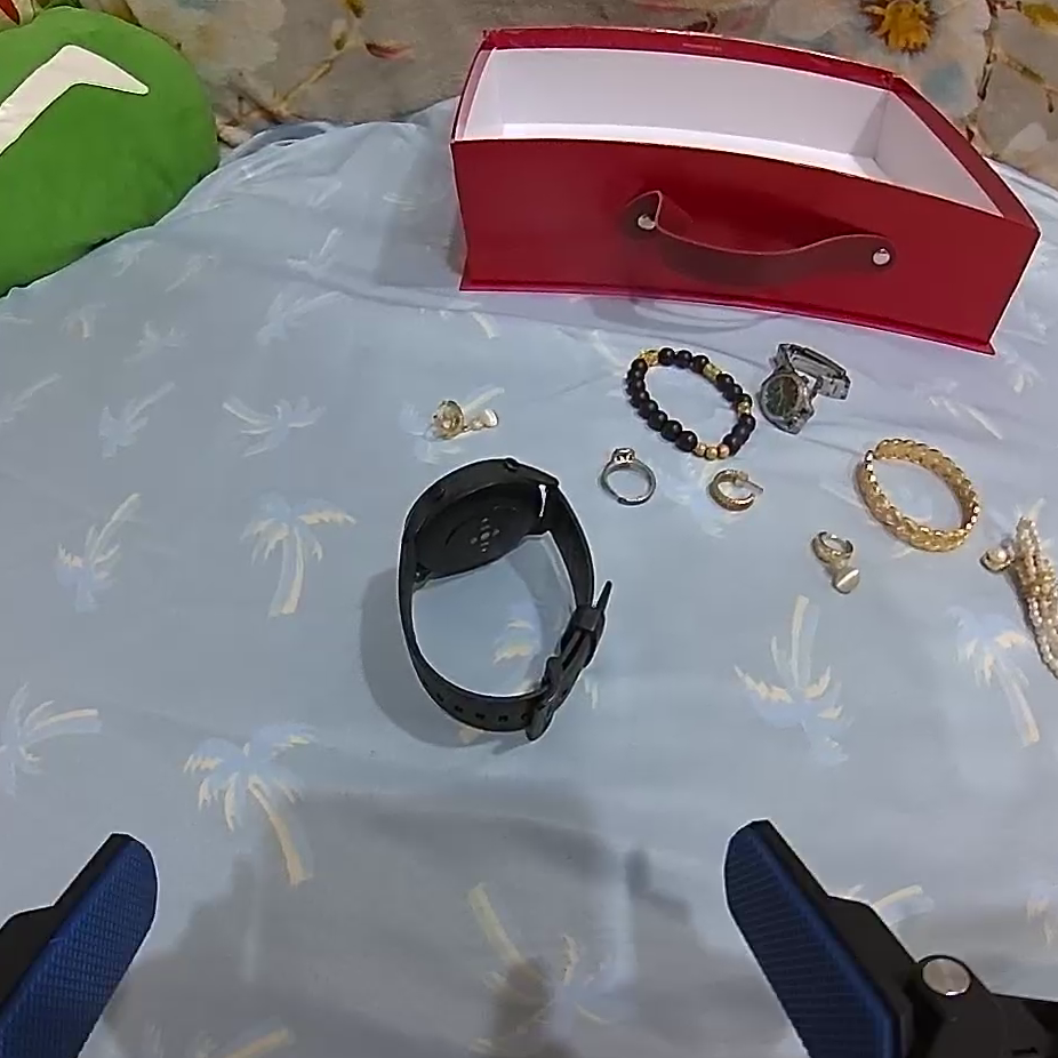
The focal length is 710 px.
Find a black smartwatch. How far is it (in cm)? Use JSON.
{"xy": [481, 512], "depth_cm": 21.4}
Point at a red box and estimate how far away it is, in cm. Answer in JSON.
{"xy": [615, 161], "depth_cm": 27.2}
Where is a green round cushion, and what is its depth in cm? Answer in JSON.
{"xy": [56, 135], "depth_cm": 42.4}
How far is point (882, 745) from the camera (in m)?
0.184
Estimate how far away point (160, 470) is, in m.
0.290
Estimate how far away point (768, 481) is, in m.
0.250
